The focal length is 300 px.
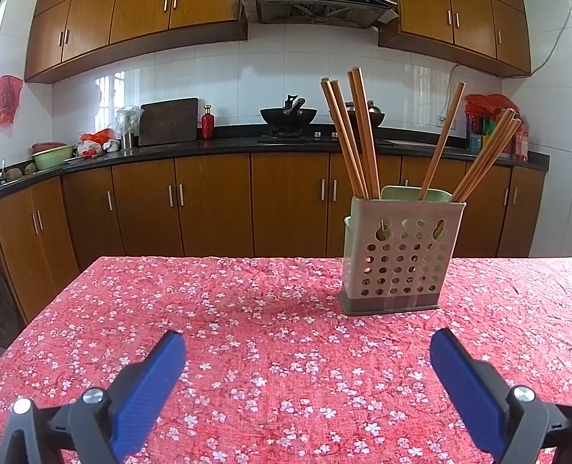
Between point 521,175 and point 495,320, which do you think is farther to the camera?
point 521,175

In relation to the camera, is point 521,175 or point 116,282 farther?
point 521,175

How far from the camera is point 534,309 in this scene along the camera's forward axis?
1.027ft

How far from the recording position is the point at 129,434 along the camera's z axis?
2.35 inches

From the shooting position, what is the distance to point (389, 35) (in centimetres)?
149.7

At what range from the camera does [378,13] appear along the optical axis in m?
1.362

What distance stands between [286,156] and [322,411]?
1288mm

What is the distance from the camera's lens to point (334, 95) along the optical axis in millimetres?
227

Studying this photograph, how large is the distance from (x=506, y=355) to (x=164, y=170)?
1.493m

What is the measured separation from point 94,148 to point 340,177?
1641 mm

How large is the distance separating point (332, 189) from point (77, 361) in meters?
1.343

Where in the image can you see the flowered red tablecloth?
(262, 323)

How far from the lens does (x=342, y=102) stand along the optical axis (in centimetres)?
23.2

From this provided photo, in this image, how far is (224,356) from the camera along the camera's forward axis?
10.79 inches

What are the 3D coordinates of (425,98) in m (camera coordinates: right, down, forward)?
(0.984, -0.992, 1.822)

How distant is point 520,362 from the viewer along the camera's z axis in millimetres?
226

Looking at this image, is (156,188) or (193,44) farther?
(193,44)

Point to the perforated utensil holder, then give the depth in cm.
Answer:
[400,253], 31.2 cm

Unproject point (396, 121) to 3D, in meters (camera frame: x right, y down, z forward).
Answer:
(0.760, -0.788, 1.881)
